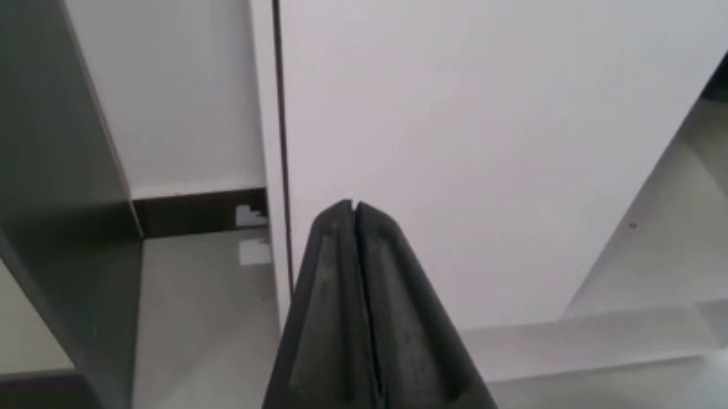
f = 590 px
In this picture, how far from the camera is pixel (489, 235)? Around 41.9 centimeters.
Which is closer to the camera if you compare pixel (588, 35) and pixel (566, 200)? Pixel (588, 35).
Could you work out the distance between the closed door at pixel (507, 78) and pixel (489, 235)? Around 13.2 centimeters.
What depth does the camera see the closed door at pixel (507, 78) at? Around 32.1 centimeters.
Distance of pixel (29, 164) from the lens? Around 38.9 centimeters.
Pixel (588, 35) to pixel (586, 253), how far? Around 19.5 centimeters.
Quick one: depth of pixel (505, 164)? Around 36.9 centimeters.
